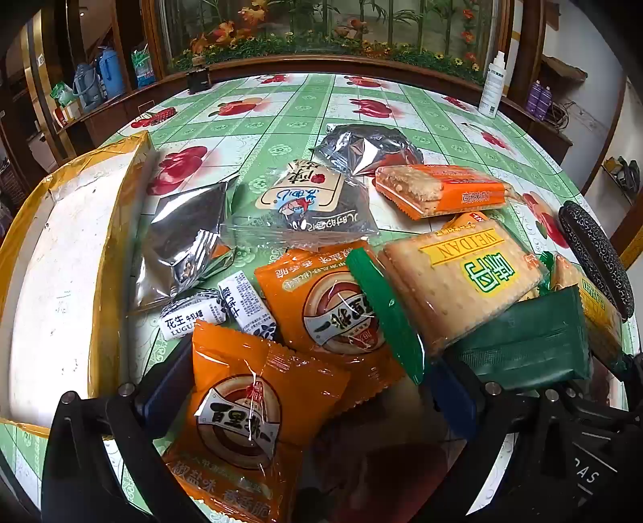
Euclidean distance the orange round-logo packet located at (x=237, y=406) to the green apple-print tablecloth located at (x=281, y=120):
29.5 cm
closer to viewer the orange round-logo packet located at (x=237, y=406) vs the green apple-print tablecloth located at (x=281, y=120):
the orange round-logo packet
depth reading for the surface at (x=502, y=146):
27.2 cm
